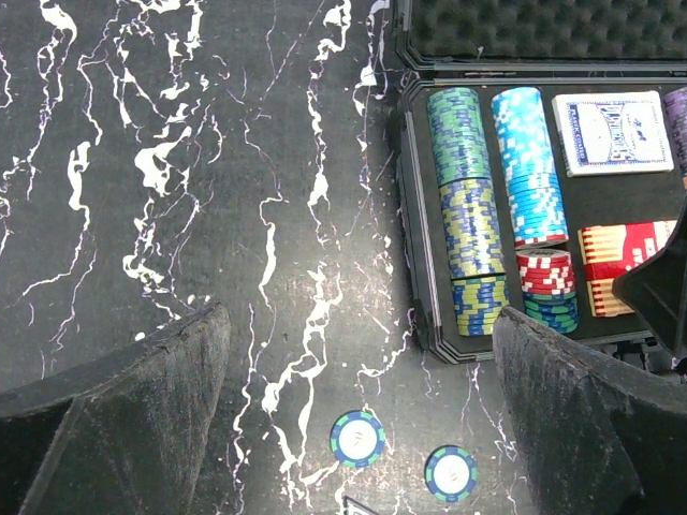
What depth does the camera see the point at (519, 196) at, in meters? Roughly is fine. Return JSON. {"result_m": 0.32}
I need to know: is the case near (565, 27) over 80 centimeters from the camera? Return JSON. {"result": false}
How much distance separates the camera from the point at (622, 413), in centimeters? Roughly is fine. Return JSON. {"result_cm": 7}
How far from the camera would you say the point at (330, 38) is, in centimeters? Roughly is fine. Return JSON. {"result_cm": 40}
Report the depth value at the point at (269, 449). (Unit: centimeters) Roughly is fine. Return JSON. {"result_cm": 33}
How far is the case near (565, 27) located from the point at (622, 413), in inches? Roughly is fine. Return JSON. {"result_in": 15}
